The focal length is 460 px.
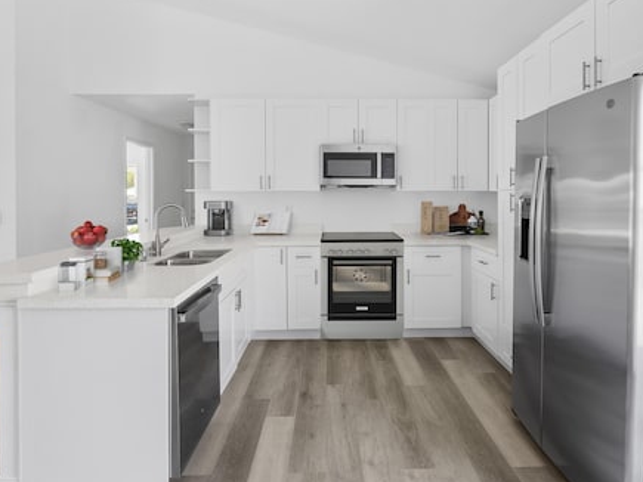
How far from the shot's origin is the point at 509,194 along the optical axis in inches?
126

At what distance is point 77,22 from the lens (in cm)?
439

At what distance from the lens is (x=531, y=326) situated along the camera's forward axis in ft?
7.59

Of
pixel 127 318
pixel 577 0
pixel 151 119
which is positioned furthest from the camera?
pixel 151 119

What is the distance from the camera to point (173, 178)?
7.10 metres

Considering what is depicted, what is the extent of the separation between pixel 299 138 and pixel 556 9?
93.9 inches

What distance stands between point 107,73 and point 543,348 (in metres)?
4.39

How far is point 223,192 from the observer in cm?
477

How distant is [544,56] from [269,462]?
2.56 metres

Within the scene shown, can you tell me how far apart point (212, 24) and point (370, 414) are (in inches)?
148

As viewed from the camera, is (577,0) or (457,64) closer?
(577,0)

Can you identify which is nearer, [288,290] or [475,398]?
[475,398]

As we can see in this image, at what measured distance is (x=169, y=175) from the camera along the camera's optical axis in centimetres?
695

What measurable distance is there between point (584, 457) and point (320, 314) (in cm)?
250

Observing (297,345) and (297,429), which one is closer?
(297,429)

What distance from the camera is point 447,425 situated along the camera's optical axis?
2617 mm

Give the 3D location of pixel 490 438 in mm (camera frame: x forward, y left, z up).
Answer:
(2471, -890, -1033)

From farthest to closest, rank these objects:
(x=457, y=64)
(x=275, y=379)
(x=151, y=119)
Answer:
(x=151, y=119), (x=457, y=64), (x=275, y=379)

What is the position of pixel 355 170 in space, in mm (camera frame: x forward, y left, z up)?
(4317, -325, 664)

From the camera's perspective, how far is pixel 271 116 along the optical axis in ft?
14.2

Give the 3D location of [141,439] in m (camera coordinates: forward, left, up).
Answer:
(1.98, 0.73, -0.81)

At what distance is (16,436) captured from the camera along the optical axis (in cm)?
203

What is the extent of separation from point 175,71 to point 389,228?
262 centimetres
